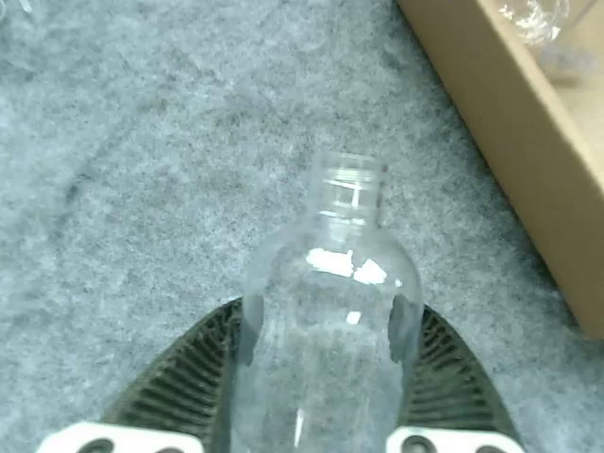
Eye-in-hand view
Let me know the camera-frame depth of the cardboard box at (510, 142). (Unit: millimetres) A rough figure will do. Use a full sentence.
The camera sees the cardboard box at (510, 142) at a depth of 136 mm.

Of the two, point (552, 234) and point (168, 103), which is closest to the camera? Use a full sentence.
Of the two, point (552, 234) and point (168, 103), the one nearest the camera is point (552, 234).

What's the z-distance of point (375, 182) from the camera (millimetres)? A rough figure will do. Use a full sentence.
The camera is separated from point (375, 182) by 153 mm.

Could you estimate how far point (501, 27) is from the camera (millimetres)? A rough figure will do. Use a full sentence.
Point (501, 27) lies at roughly 122 mm from the camera.

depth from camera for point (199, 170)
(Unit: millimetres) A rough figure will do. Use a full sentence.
Along the camera's viewing axis, point (199, 170) is 154 mm out.

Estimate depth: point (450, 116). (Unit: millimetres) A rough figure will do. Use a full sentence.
Seen from the camera, point (450, 116) lies at a depth of 161 mm.

